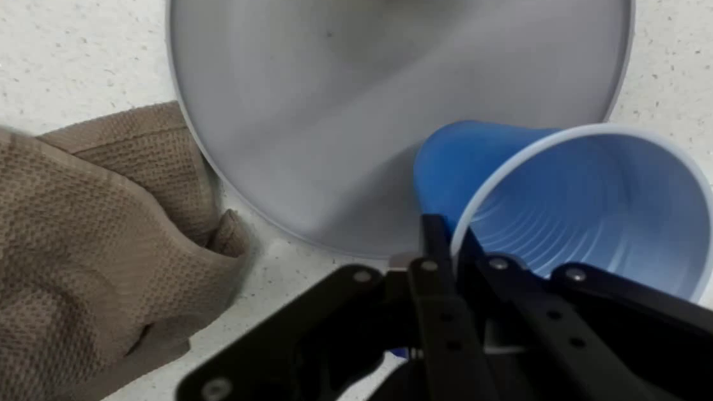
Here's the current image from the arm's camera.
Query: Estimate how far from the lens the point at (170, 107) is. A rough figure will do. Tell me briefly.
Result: 281 mm from the camera.
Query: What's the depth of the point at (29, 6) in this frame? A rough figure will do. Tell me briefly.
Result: It's 261 mm away.
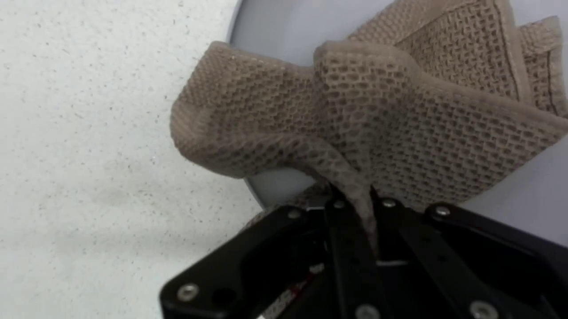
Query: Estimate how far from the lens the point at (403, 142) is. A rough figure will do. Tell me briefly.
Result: 171 mm from the camera.
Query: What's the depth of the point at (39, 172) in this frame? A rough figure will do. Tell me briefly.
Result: It's 296 mm away.
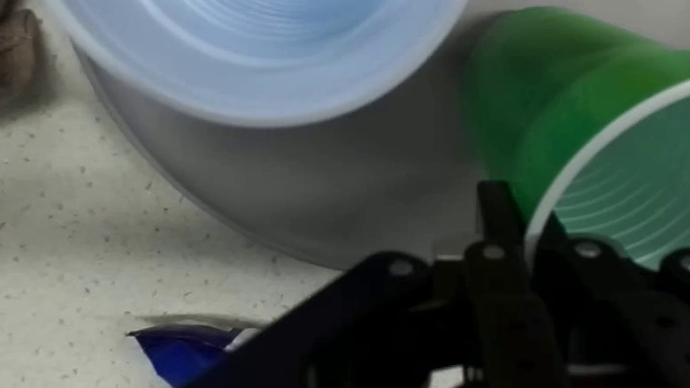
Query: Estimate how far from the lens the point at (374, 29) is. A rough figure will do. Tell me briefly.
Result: 158 mm from the camera.
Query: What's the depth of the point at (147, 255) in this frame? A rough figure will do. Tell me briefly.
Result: It's 296 mm away.
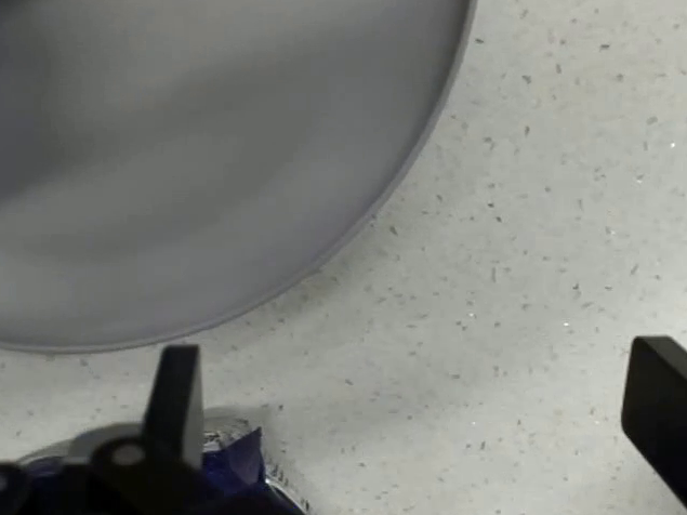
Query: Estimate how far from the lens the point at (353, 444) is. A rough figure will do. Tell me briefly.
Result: 334 mm from the camera.
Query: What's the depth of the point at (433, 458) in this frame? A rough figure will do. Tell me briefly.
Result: It's 343 mm away.
